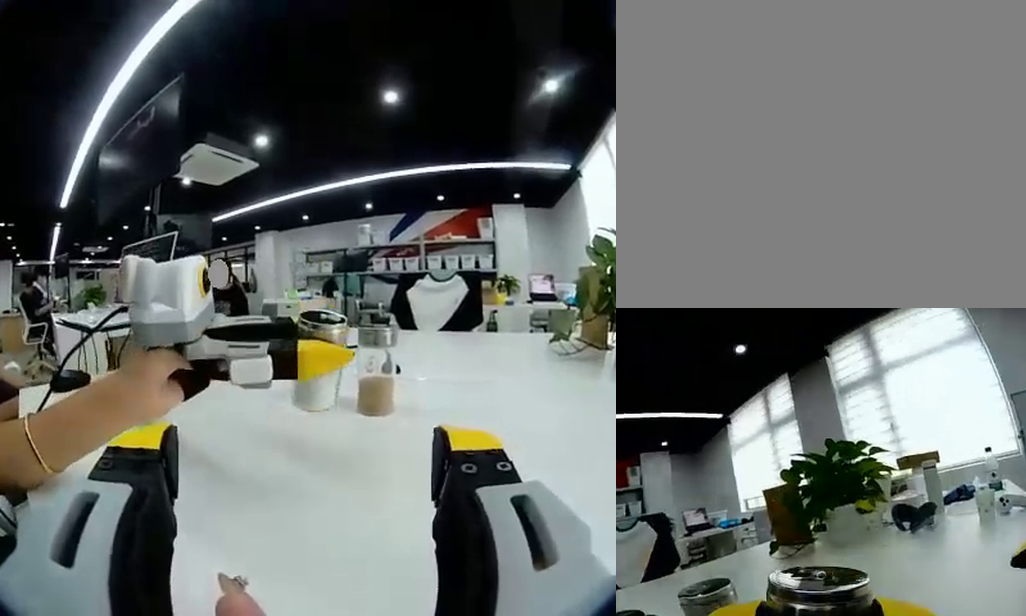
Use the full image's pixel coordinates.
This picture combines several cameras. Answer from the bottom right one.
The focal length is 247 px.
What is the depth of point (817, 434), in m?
2.903
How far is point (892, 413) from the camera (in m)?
2.314
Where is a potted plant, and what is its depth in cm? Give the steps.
Position in the image: (831, 481)
Edges: (802, 509), (883, 463)
Apparent size = sqrt((883 - 802)^2 + (509 - 463)^2) = 93 px
Real size: about 32.2 cm
Distance = focal length * real size / apparent size = 247 * 32.2 / 93 = 85.5 cm
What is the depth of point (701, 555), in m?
3.649
